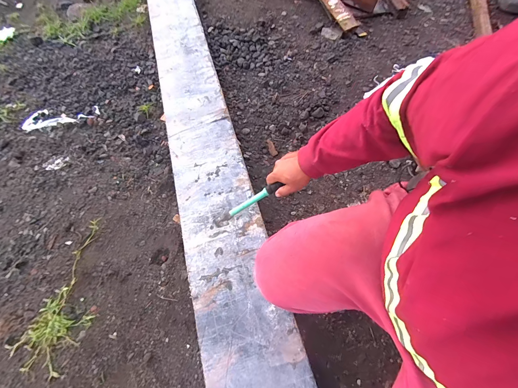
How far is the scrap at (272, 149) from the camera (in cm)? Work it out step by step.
Edges: (267, 139), (275, 156)
Physical size ≈ 7.3 cm
Size in pixels = √((275 − 267)² + (156 − 139)²) = 19 px
Focal length ≈ 250 px
Distance from the camera = focal length × physical size / size in pixels = 250 × 7.3 / 19 = 96.1 cm
